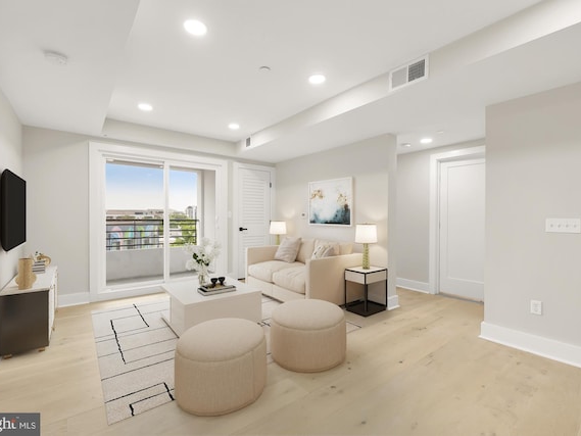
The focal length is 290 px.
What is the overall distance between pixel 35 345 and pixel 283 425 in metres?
2.36

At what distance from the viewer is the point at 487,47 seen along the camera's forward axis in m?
1.99

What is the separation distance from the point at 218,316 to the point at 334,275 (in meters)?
1.53

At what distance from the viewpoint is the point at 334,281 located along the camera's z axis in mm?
3739

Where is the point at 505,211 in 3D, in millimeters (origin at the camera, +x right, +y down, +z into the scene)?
(2071, -59, 2769)

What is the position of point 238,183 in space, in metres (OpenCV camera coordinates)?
(-0.97, -0.65, 5.51)

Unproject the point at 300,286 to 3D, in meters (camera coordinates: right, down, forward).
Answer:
(0.13, 0.85, 3.65)

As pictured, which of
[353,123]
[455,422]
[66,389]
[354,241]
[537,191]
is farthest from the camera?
[354,241]

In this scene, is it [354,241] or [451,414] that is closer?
[451,414]

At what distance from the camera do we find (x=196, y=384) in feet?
5.87

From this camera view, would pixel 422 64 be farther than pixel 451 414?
Yes

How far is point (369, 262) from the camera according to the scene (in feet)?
12.8

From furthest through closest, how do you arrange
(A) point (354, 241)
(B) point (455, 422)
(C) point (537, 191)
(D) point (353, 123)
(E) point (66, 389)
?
(A) point (354, 241), (D) point (353, 123), (C) point (537, 191), (E) point (66, 389), (B) point (455, 422)

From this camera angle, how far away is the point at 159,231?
19.8 ft

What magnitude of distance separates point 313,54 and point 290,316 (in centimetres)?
216

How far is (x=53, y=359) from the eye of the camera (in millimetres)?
2518

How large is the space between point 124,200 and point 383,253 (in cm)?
493

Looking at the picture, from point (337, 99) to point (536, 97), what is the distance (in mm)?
1798

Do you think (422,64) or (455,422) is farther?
(422,64)

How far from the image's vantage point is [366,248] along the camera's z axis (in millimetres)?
3770

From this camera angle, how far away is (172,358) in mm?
2527

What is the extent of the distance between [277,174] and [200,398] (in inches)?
184

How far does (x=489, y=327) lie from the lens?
2.87 meters
